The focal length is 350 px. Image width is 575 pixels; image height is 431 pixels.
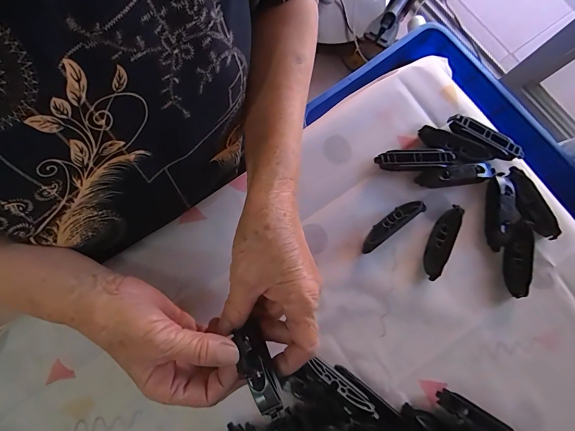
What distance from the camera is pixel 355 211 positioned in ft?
1.24

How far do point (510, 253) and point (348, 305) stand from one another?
0.18 meters

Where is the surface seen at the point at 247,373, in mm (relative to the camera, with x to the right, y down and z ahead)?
(-29, 112, 242)

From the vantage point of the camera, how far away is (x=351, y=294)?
14.06 inches

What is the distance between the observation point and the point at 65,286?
0.24 metres

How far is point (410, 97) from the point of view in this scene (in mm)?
415

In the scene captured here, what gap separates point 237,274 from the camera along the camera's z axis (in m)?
0.26

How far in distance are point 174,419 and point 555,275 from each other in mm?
406

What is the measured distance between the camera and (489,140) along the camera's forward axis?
0.40m

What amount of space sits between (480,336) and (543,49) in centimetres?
103.6

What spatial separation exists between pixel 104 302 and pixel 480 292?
359 mm

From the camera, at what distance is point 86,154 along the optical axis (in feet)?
0.74

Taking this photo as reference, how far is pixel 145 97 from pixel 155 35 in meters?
0.04

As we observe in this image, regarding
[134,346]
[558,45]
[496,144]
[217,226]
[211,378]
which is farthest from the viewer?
[558,45]

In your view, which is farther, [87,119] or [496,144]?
[496,144]

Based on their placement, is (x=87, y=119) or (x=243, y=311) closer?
(x=87, y=119)

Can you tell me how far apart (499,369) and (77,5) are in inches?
17.61

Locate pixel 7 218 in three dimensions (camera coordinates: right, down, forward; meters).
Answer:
(-0.197, 0.002, 0.221)

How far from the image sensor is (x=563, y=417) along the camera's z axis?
35.8cm

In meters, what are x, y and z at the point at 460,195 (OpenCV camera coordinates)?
(0.184, -0.021, 0.401)

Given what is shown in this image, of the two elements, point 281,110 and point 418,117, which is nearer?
point 281,110

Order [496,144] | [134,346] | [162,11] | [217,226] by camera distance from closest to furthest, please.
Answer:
[162,11] < [134,346] < [217,226] < [496,144]

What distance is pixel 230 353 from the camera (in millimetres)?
246
